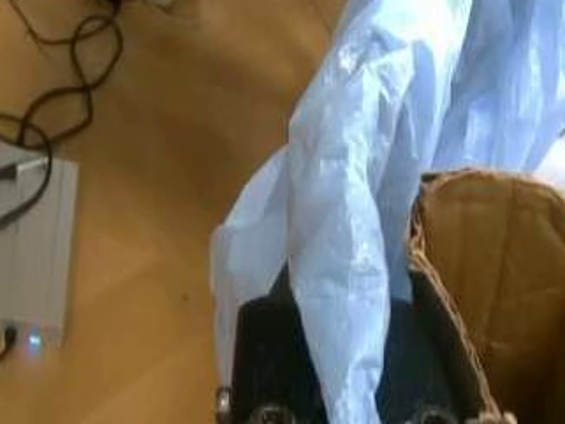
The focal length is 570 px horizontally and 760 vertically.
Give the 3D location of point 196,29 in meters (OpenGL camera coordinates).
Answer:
(-0.203, 0.321, -1.386)

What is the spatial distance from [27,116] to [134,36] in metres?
0.312

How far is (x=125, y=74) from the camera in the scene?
122.0 centimetres

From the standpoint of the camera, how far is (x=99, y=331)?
0.920 m

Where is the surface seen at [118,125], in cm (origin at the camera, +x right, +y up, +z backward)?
(-32.3, 12.6, -114.4)

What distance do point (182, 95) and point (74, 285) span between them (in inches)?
17.58

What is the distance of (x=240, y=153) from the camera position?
125.5cm

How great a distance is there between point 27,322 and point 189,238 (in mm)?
335

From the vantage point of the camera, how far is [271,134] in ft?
4.362

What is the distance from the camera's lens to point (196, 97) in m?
1.278

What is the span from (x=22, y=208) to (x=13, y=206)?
0.043ft

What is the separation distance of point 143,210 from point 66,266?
0.662 feet

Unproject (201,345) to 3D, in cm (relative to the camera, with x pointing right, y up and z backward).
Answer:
(-14.0, -17.7, -98.8)

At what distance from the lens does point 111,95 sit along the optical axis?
3.852 feet

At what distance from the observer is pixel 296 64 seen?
149.9 cm

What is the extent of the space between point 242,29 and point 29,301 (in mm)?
808

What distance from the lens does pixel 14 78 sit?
1.089m

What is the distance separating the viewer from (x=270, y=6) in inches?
61.77
